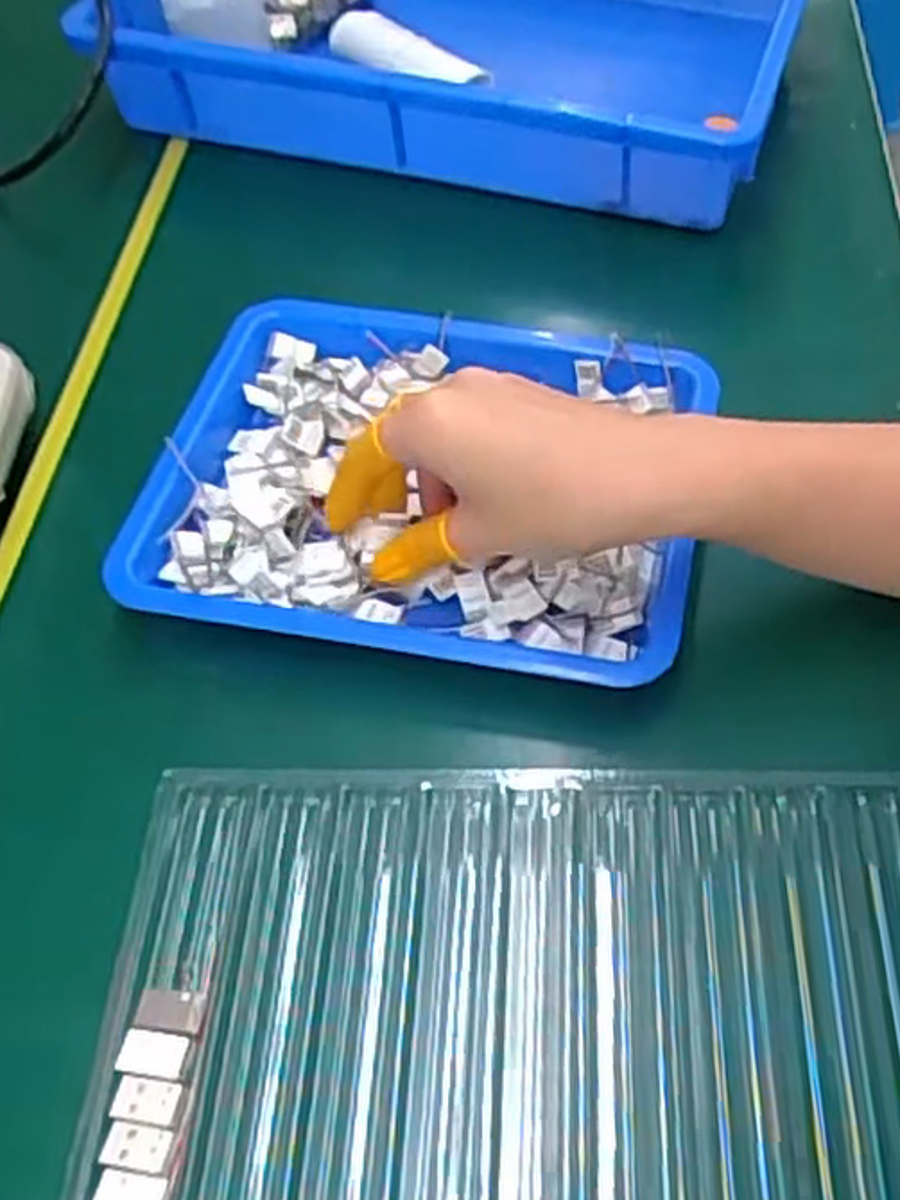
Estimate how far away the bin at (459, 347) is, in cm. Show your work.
Edges: (121, 524), (688, 610)
Real span ~ 23.3 cm
Apparent span = sqrt((688 - 121)**2 + (610 - 524)**2) = 573 px
Focal length ~ 1110 px
Depth = focal length * real span / apparent span = 1110 * 23.3 / 573 = 45.1 cm
